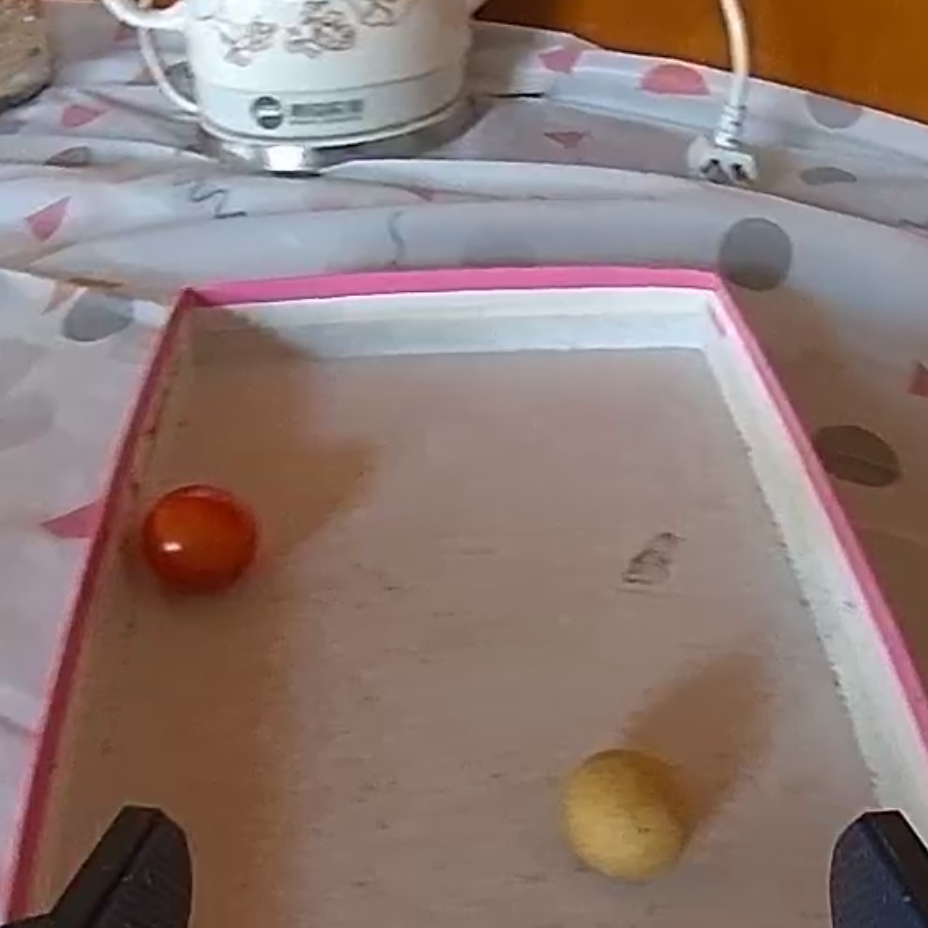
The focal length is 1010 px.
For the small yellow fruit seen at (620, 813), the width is 2 centimetres.
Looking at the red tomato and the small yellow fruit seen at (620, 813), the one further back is the red tomato.
